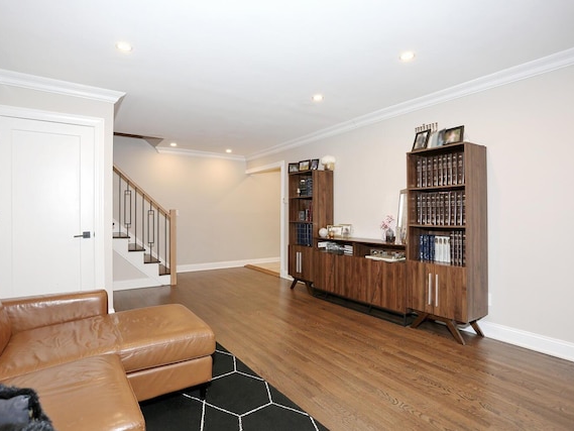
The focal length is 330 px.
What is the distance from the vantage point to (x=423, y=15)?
2282mm

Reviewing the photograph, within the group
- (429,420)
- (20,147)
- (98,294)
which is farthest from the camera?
(20,147)

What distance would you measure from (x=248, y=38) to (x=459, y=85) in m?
2.27

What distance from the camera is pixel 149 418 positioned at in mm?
1947

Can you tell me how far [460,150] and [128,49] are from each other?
3180mm

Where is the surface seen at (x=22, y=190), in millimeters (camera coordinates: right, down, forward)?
(-2681, -255, 3277)

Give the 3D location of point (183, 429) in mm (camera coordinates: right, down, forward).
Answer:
(-589, 1208, 1855)

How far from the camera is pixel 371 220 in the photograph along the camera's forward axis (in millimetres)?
4627

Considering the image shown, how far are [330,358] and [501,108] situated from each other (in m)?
2.88

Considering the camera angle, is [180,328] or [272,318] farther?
[272,318]

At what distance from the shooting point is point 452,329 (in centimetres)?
327

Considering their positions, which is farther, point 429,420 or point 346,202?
point 346,202

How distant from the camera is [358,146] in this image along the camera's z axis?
4810 millimetres

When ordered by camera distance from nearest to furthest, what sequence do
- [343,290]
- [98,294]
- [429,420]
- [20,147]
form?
[429,420], [98,294], [20,147], [343,290]

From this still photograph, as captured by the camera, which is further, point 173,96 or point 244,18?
point 173,96

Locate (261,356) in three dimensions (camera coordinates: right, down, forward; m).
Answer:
(-0.22, 1.22, 2.85)

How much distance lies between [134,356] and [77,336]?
444 millimetres

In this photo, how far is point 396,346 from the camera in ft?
10.2

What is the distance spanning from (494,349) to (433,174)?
1.76 metres

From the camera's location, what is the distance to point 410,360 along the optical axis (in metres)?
2.81

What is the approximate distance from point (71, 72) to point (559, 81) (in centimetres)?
443

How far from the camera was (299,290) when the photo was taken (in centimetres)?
535

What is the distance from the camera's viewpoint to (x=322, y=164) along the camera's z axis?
537 cm
